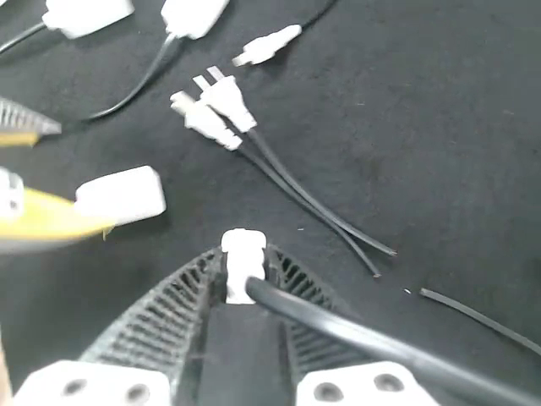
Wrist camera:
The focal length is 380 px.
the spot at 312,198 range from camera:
0.253 metres.
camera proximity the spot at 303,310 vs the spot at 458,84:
The spot at 303,310.
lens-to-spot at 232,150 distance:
0.260 metres.
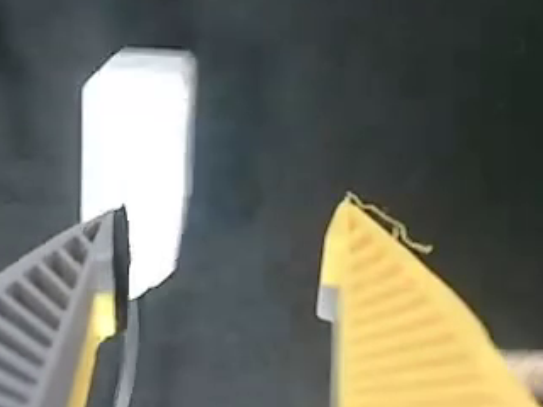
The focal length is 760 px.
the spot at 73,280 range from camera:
0.112 metres.
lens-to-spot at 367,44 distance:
0.193 metres.
